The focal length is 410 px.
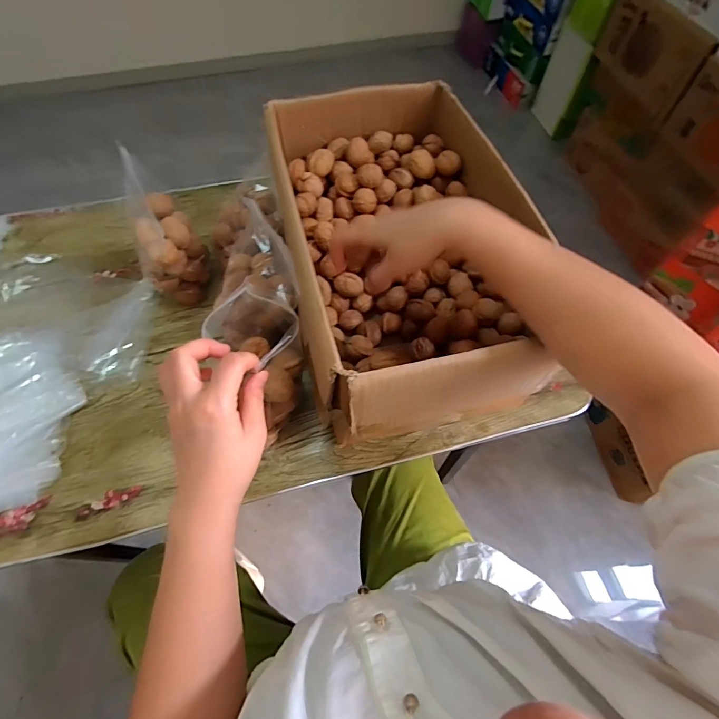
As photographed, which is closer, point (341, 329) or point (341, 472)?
point (341, 472)

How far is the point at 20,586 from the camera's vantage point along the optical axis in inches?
40.66

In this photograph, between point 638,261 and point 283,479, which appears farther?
point 638,261

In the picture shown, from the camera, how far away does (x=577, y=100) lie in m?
1.867

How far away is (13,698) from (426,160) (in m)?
1.478

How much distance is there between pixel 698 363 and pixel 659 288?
29.06 inches

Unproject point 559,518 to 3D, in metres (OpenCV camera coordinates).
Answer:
(0.535, 0.425, 1.091)

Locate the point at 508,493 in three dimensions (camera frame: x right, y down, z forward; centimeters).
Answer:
(41.6, 37.5, 113.9)

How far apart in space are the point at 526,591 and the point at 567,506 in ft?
2.435

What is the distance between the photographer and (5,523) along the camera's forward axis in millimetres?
448

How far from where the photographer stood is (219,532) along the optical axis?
0.315 m

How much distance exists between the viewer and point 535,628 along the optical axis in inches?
10.15

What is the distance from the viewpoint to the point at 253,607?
2.136ft

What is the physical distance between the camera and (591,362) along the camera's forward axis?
0.315 meters

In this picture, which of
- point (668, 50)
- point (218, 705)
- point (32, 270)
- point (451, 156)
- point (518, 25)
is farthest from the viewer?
point (518, 25)

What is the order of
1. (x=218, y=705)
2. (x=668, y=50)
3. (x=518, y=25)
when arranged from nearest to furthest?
(x=218, y=705)
(x=668, y=50)
(x=518, y=25)

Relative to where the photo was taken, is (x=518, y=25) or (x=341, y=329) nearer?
(x=341, y=329)

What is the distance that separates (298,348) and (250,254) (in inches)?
5.43

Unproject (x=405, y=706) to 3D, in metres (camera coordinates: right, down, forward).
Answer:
(0.027, 0.206, 0.242)

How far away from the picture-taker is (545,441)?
4.071 feet

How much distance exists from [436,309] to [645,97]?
162.8cm

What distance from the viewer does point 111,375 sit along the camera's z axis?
52.8cm

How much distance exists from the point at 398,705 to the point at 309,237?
0.473 m
